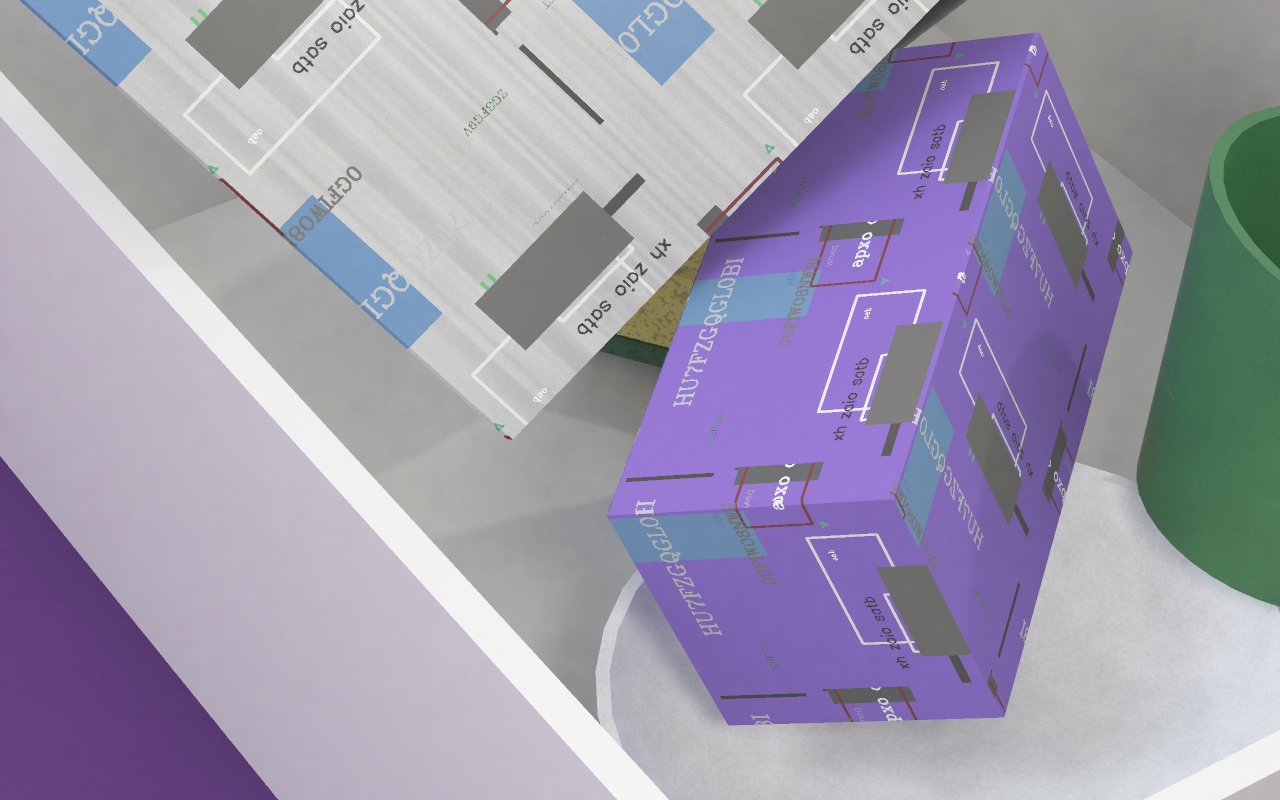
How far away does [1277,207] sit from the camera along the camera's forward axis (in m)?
0.84

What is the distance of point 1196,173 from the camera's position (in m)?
0.98

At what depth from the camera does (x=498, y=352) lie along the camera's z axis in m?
0.81

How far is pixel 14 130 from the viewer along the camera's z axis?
834mm

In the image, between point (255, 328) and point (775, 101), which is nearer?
point (775, 101)

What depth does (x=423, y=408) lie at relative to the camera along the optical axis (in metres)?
0.94

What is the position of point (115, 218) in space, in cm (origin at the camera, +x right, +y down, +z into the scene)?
(-10.9, -3.8, 81.0)

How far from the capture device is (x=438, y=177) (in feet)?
2.62

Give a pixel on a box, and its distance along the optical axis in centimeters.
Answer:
(882, 398), 77.2 centimeters

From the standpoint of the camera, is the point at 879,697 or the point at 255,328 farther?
the point at 255,328

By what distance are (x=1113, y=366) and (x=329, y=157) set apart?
243 millimetres

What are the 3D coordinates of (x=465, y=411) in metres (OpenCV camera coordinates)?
(-0.042, 0.003, 0.942)

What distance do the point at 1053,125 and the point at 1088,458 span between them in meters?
0.12

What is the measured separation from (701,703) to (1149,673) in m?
0.10

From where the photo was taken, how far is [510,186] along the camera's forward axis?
802 mm

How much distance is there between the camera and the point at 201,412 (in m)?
0.80

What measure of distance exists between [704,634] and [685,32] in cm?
12.4

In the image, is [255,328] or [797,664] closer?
[797,664]
